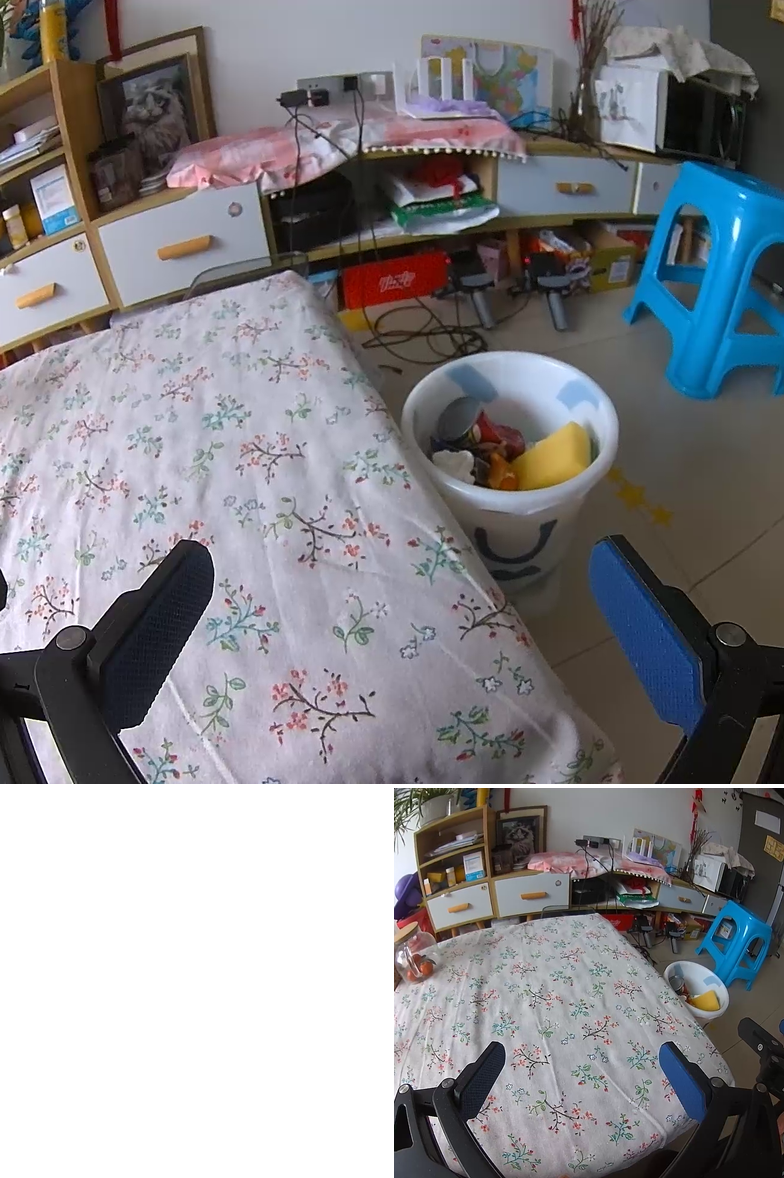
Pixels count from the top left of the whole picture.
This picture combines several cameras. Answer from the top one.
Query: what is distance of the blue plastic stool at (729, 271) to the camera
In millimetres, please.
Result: 714 mm
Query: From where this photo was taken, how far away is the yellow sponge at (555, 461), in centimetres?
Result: 37.7 cm
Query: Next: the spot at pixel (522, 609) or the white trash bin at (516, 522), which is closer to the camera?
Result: the white trash bin at (516, 522)
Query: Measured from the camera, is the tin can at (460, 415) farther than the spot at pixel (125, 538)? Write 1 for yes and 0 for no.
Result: 1
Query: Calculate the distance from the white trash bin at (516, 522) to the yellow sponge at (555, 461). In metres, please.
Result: 0.080 m
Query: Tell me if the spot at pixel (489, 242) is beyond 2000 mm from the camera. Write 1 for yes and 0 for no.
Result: 0
